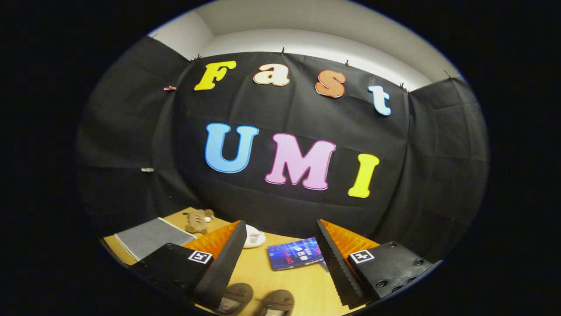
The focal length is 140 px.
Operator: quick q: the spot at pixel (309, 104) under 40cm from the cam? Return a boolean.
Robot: false
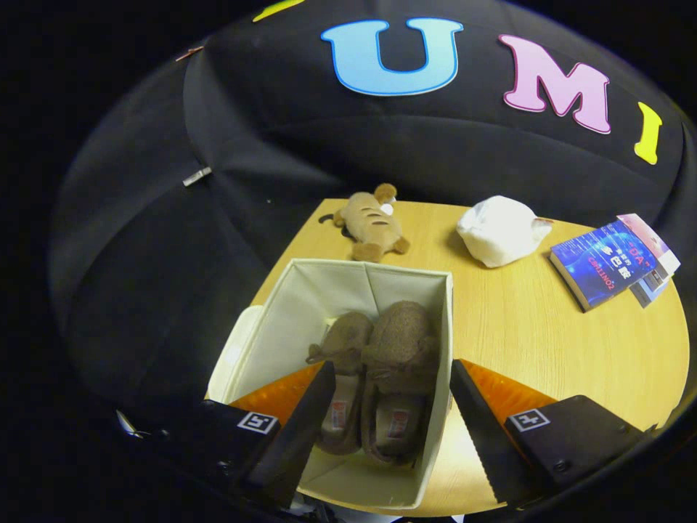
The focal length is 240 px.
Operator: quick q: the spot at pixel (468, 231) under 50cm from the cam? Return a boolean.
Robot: true
